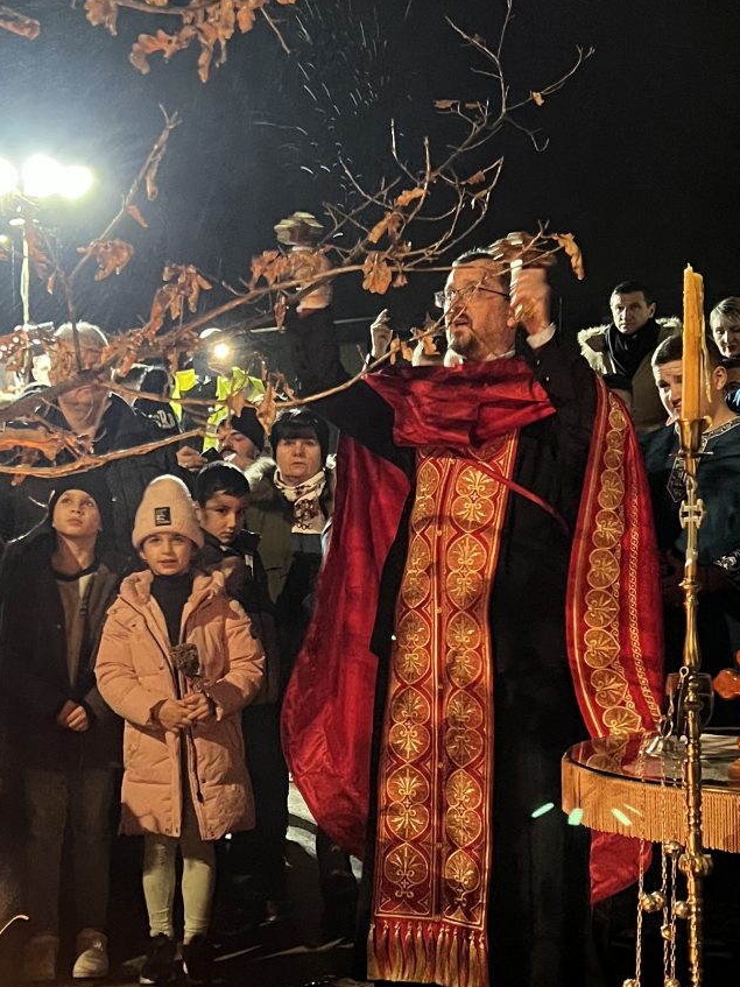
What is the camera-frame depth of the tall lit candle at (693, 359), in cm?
270.3
